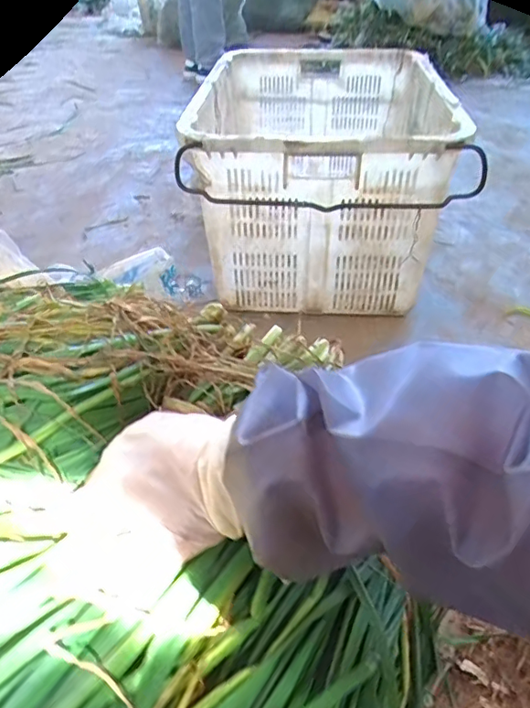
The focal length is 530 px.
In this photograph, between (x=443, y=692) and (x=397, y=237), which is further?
(x=397, y=237)

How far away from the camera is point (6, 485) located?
33.5 cm

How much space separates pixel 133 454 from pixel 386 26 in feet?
7.880

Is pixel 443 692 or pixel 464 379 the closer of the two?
pixel 464 379

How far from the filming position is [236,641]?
297 millimetres

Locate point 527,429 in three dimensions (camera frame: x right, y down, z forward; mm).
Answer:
(113, 32, 229)

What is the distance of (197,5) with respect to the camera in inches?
81.89

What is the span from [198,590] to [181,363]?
156 millimetres

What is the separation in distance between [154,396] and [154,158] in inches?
55.35

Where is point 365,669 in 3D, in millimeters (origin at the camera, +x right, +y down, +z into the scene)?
(56, 176, 298)

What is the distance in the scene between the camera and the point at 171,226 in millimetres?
1379

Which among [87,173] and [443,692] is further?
[87,173]

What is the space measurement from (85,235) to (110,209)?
0.537 ft

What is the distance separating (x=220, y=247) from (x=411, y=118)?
1.704 feet

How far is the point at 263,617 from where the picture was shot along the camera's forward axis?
31.2 centimetres

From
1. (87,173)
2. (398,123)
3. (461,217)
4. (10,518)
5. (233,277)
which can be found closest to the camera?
(10,518)

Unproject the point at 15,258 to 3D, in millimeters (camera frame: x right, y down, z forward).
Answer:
(-406, -155, 865)

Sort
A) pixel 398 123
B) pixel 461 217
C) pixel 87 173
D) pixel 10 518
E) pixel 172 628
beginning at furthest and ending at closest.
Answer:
pixel 87 173, pixel 461 217, pixel 398 123, pixel 10 518, pixel 172 628

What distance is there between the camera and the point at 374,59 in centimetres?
123.6

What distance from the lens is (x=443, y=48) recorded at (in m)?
2.075

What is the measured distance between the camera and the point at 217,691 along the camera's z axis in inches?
10.52

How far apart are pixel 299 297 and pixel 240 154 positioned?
0.985 ft

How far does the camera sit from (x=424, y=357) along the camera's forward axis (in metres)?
0.260
